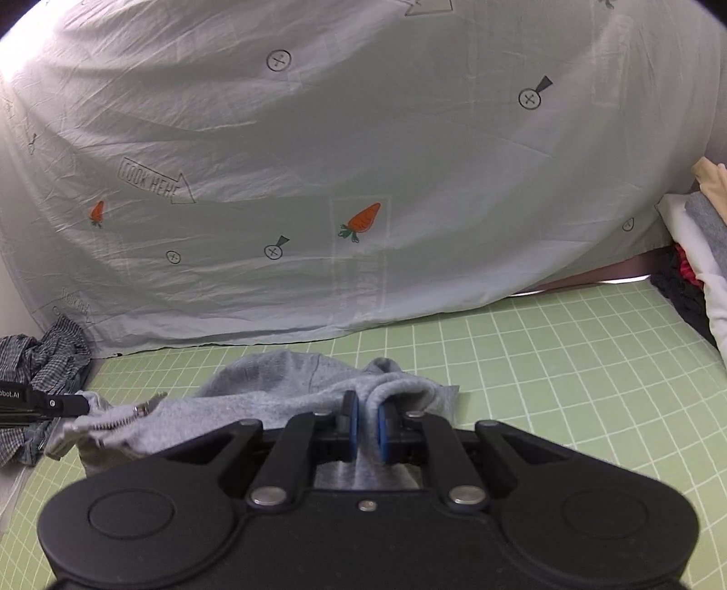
the spot at pixel (x=647, y=319) vs the spot at pixel (x=224, y=437) nearer camera = spot at pixel (x=224, y=437)
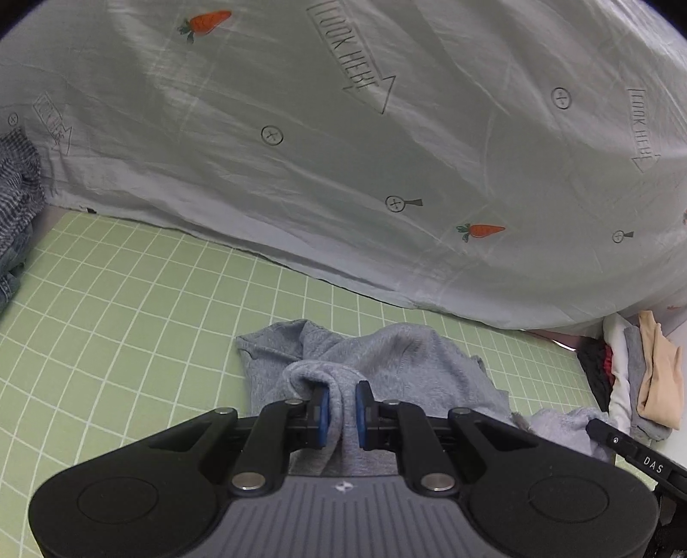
the spot at pixel (x=295, y=419) vs the spot at pixel (x=121, y=311) nearer camera = spot at pixel (x=295, y=419)
